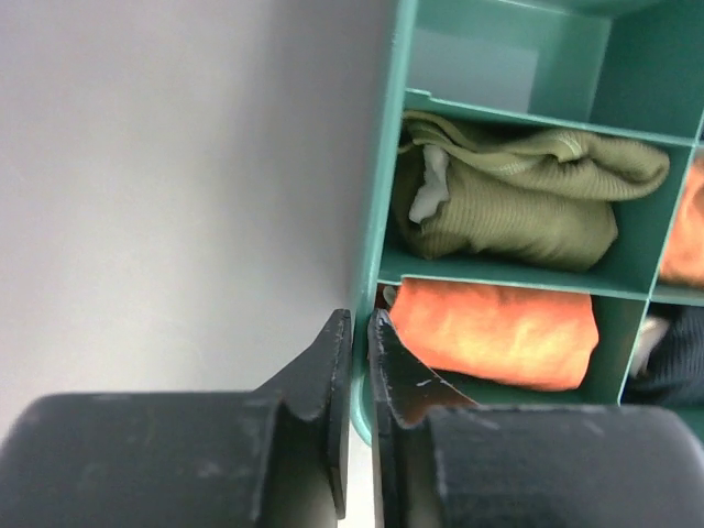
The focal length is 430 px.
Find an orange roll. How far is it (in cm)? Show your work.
Location: (495, 330)
Edges: (489, 379), (498, 286)
Apparent size = sqrt((498 - 489)^2 + (379 - 286)^2) = 93 px
Physical size: about 3.8 cm
Distance from the camera = focal length * physical size / apparent size = 430 * 3.8 / 93 = 17.6 cm
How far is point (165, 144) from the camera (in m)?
0.19
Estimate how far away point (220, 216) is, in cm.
20.4
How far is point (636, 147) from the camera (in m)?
0.15
